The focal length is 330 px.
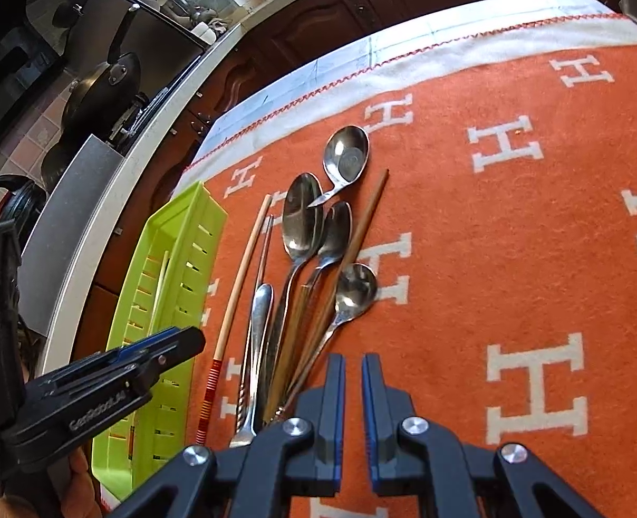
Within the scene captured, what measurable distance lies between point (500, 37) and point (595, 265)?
0.255 metres

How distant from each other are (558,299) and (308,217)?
6.23 inches

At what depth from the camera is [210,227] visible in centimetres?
30.1

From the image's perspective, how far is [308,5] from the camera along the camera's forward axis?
691 mm

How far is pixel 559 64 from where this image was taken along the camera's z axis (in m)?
0.171

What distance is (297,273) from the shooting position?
8.63 inches

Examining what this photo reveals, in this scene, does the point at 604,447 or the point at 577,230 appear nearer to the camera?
the point at 604,447

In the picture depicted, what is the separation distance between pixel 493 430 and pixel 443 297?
0.229ft

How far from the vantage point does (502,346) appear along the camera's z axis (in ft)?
0.403

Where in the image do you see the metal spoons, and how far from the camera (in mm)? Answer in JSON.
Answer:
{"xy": [306, 227], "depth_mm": 216}

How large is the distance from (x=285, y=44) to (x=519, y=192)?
3.037 feet

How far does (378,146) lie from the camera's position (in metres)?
0.236

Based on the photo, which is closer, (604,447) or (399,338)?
(604,447)

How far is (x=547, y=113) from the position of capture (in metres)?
0.160

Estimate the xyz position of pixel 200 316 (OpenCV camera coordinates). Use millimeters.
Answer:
(-104, 49, 267)

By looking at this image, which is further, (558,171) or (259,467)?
(558,171)

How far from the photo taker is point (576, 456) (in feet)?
0.259

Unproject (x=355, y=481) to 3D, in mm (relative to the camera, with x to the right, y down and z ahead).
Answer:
(16, 108, 129)
